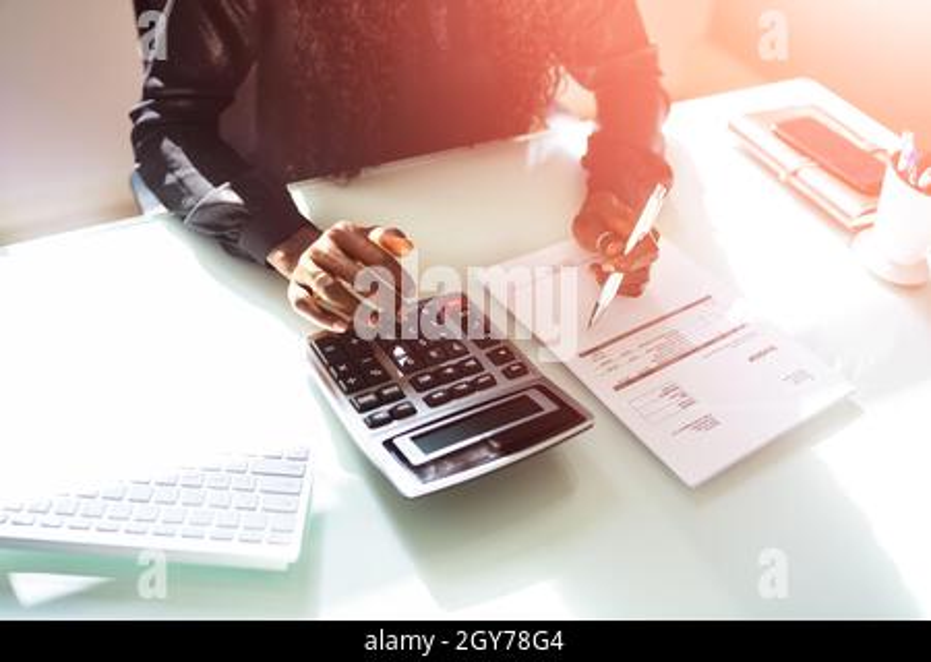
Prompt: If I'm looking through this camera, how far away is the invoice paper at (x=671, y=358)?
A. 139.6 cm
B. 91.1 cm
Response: B

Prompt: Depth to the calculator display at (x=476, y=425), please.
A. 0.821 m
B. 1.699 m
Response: A

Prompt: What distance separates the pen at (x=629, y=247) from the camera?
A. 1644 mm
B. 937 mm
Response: B

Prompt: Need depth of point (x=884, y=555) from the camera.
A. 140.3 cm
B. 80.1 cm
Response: B

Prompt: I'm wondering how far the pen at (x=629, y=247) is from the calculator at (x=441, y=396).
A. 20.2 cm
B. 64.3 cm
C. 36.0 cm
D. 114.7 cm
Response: A

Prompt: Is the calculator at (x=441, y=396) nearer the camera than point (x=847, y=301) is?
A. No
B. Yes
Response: B

